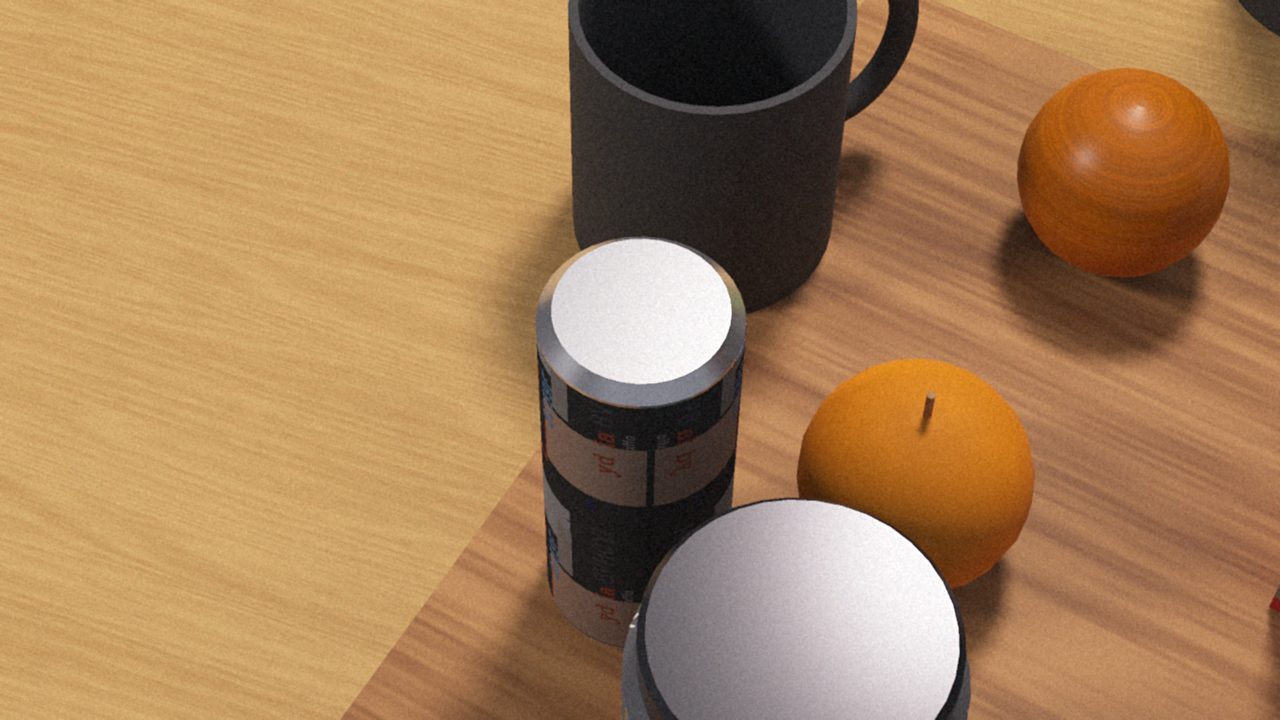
| 3D dist the ball near 1123,172 to the can near 633,418 | 21 cm |
| viewer distance to the can near 633,418 | 56 cm |
| the spot at pixel 754,110 → the spot at pixel 1153,32 length | 22 cm |
| the ball near 1123,172 camera range | 69 cm |
| distance from camera to the spot at pixel 96,227 | 75 cm |
